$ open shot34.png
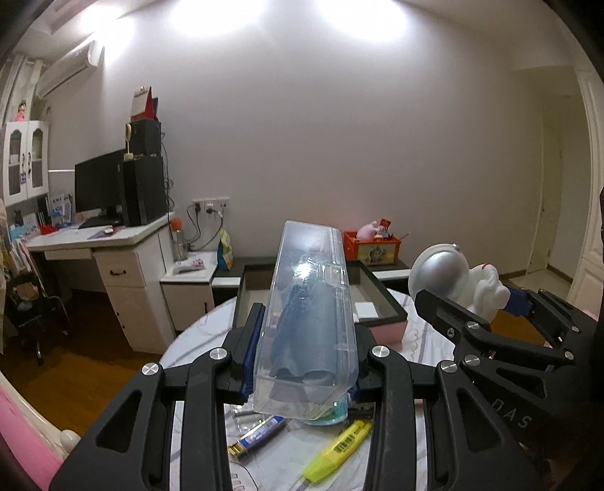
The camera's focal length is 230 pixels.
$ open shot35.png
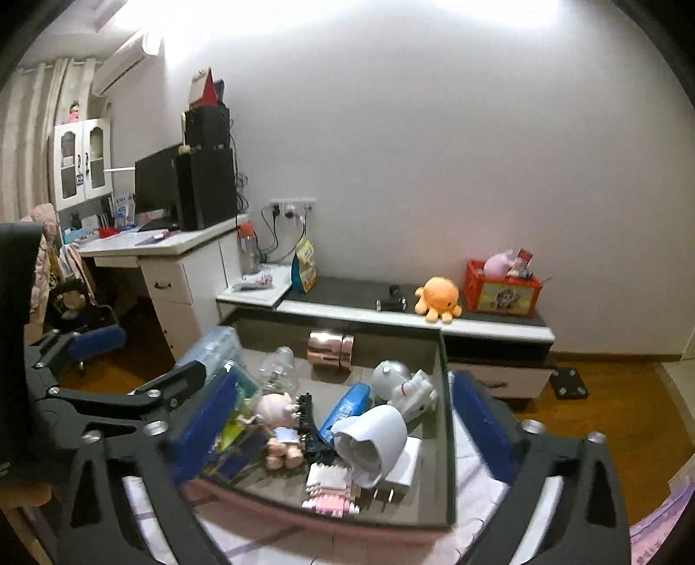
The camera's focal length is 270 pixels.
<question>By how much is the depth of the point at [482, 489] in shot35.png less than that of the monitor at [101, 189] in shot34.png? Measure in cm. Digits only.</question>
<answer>90.0</answer>
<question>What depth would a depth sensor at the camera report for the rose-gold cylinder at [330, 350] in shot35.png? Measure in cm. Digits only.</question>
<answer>30.4</answer>
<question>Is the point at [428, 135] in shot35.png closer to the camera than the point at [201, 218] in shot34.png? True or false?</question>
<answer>true</answer>
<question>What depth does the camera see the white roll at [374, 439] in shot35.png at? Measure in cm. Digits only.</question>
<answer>16.4</answer>
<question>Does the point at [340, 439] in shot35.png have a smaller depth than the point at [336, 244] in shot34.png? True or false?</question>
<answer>false</answer>
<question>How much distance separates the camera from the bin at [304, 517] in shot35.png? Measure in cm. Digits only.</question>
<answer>13.1</answer>
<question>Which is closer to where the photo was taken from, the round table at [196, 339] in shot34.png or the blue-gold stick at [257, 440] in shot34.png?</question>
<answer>blue-gold stick</answer>
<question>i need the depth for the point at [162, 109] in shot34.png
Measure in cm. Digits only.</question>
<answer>111.1</answer>
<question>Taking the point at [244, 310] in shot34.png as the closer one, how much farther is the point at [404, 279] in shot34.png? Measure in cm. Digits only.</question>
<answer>83.1</answer>
